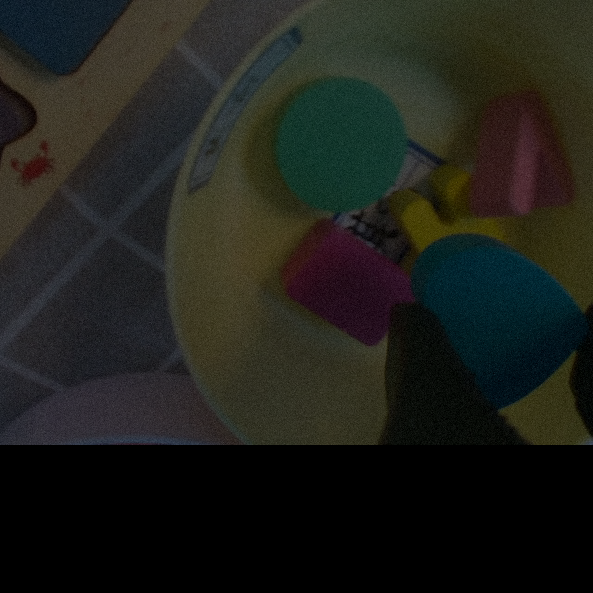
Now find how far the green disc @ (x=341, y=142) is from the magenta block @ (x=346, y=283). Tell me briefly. I'd say 38 mm.
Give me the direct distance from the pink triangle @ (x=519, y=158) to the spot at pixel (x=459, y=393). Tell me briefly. Estimated: 81 mm.
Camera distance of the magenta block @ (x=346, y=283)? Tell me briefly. Depth: 151 mm.
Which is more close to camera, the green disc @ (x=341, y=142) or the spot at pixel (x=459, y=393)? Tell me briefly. The closer one is the spot at pixel (x=459, y=393).
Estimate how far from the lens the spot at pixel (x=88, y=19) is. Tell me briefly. The spot at pixel (x=88, y=19) sits about 132 mm away.
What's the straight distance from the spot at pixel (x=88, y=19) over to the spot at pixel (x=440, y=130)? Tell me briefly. I'd say 94 mm.
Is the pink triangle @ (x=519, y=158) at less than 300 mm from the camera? yes
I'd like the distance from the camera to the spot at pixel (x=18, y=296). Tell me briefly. Depth: 153 mm.
